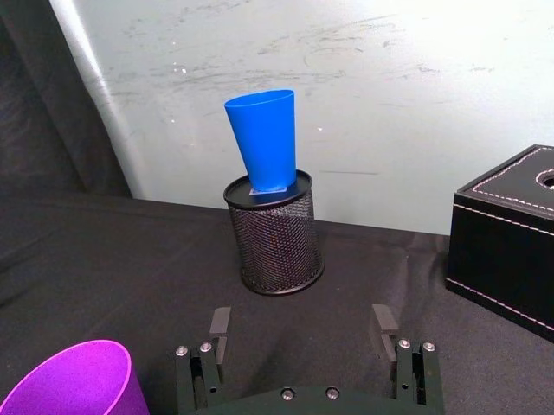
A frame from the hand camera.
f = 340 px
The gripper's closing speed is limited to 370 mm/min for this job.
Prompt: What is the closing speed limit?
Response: The closing speed is limited to 370 mm/min.

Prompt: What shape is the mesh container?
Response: Roughly cylindrical.

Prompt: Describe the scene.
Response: A blue cup sits on top of an upside-down black mesh container on a dark cloth. A purple cup is partly visible at the lower left, and a black box with pale stitching is on the right. Gripper fingers show at the bottom, and a scuffed pale panel stands behind.

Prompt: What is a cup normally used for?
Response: A cup is normally used for holding drinks.

Prompt: So is the spot at pixel 537,27 further from the camera than 18 centimetres, would you say? (Y/N)
Response: Y

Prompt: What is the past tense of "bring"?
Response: The past tense of "bring" is "brought".

